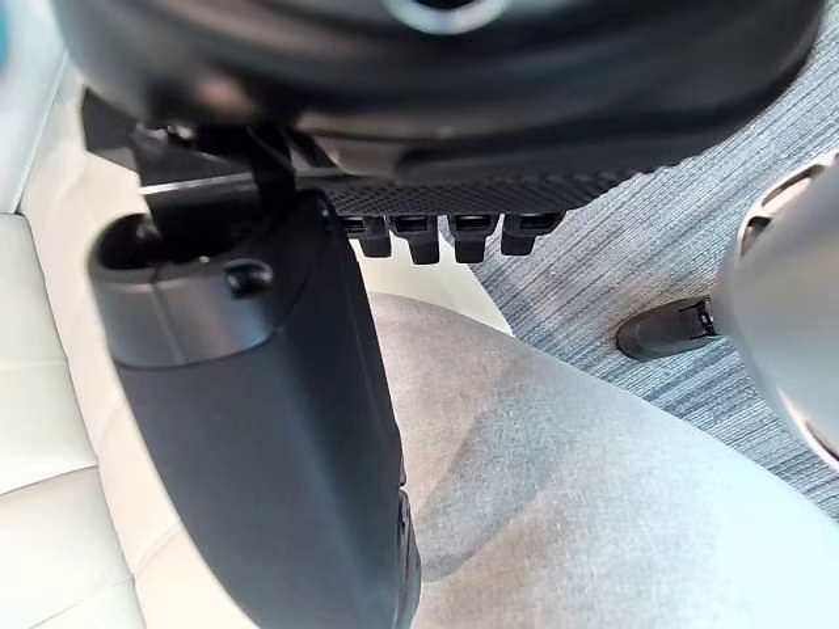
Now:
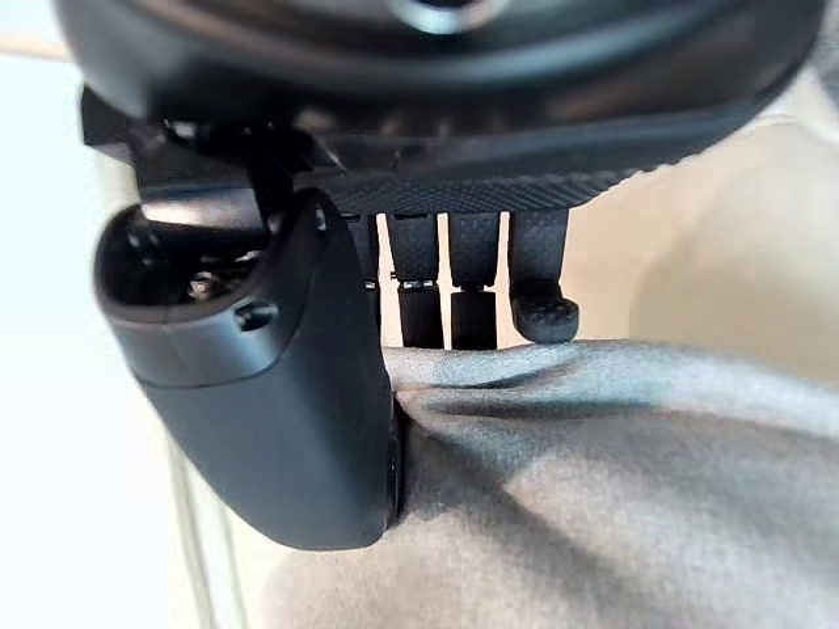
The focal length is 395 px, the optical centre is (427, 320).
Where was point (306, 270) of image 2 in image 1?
on the gripper
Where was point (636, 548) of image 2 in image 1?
out of view
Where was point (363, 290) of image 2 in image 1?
on the gripper
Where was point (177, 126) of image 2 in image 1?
on the gripper
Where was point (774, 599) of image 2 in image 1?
out of view
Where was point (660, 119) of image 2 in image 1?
on the gripper
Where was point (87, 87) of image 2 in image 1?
on the gripper
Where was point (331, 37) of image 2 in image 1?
on the gripper
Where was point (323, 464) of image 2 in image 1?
on the gripper
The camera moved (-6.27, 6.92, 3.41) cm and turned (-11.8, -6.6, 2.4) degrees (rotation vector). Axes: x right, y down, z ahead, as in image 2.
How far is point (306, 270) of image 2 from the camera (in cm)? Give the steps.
Match in image 1: it moves with the camera, so can't triangulate
Depth ≈ 5.4 cm
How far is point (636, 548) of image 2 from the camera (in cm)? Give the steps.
Match in image 1: out of view, so can't triangulate
Depth ≈ 8.5 cm
